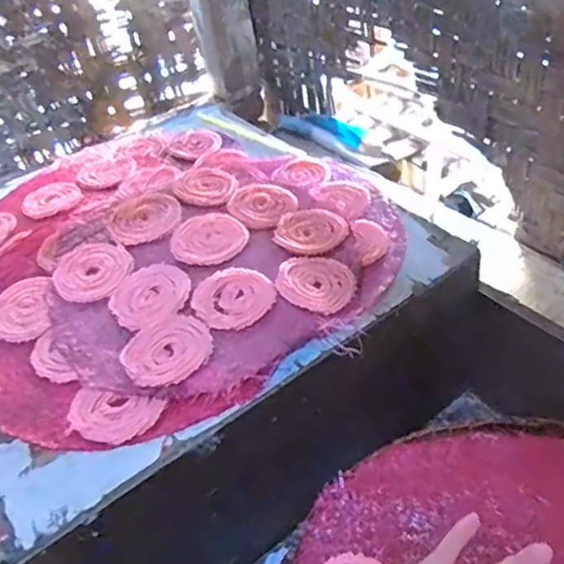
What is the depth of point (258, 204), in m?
0.76
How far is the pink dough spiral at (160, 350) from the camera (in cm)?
57.5
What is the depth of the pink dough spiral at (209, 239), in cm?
70.2
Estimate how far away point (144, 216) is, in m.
0.73
